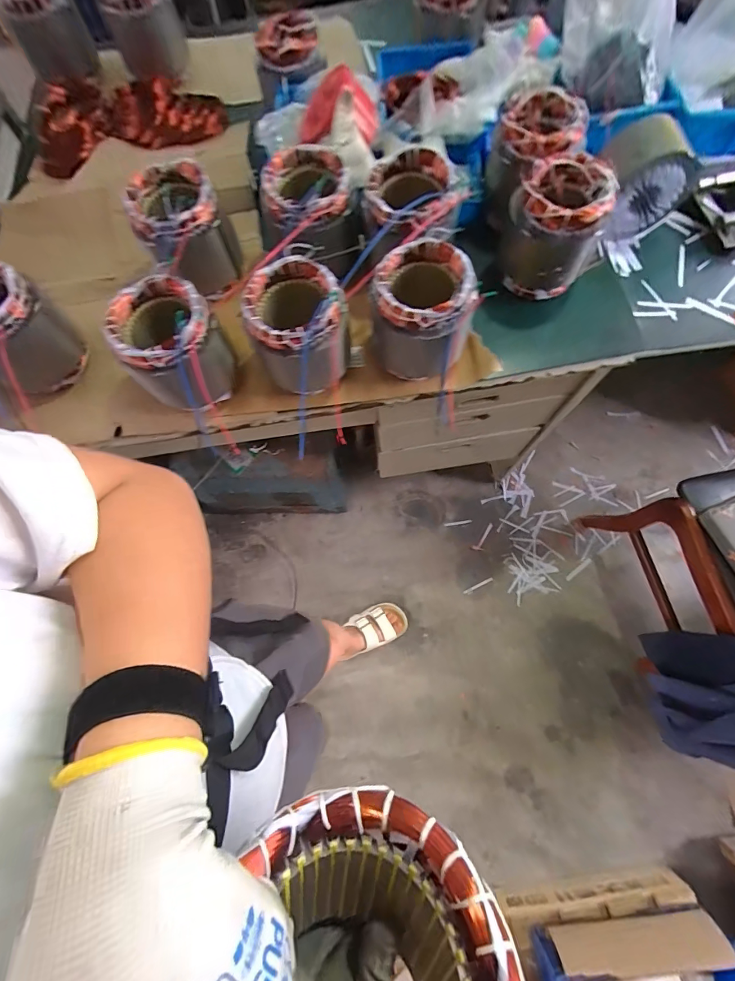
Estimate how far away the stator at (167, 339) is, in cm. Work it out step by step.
Opposite edges: (134, 282), (205, 407)
True size ≈ 22.5 cm
Apparent size = √((205 − 134)² + (407 − 282)²) = 144 px
Focal length ≈ 390 px
Distance = focal length × true size / apparent size = 390 × 22.5 / 144 = 60.9 cm
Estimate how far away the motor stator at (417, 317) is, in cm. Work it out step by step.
Opposite edges: (425, 237), (425, 379)
True size ≈ 22.3 cm
Apparent size = 379 − 237 = 142 px
Distance = focal length × true size / apparent size = 390 × 22.3 / 142 = 61.2 cm
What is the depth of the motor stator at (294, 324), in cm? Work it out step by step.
Opposite edges: (297, 254), (296, 395)
True size ≈ 21.8 cm
Apparent size = √((297 − 296)² + (395 − 254)²) = 141 px
Distance = focal length × true size / apparent size = 390 × 21.8 / 141 = 60.3 cm
